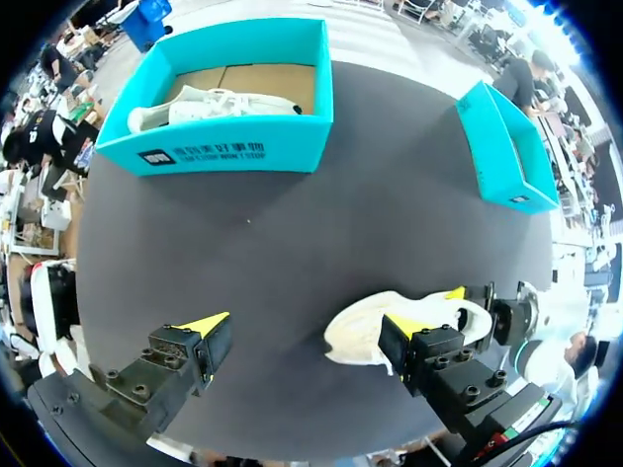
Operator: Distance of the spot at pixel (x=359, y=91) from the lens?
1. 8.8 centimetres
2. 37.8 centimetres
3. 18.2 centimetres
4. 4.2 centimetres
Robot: 2.
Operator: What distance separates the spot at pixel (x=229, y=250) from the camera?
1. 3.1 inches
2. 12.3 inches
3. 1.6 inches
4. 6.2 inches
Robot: 2.
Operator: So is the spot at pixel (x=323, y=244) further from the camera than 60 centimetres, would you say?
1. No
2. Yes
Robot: 1.
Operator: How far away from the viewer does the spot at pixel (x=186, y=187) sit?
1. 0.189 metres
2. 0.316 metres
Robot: 2.
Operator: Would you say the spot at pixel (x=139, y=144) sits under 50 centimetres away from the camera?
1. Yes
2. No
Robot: 1.
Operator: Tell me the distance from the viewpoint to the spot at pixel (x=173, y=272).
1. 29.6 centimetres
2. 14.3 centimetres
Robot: 1.
